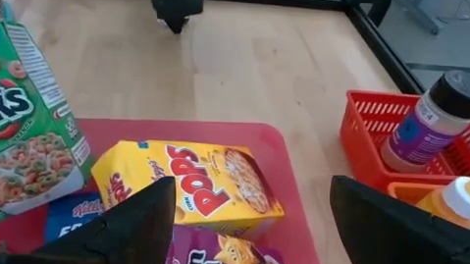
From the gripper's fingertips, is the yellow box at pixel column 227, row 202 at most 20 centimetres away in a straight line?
Yep.
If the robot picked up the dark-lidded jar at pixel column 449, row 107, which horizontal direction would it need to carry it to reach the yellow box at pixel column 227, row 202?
Left.
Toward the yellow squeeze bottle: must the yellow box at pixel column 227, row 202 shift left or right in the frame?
Right.
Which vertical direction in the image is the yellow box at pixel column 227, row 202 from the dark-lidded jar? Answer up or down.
Down.
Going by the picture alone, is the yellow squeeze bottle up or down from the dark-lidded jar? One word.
Down.
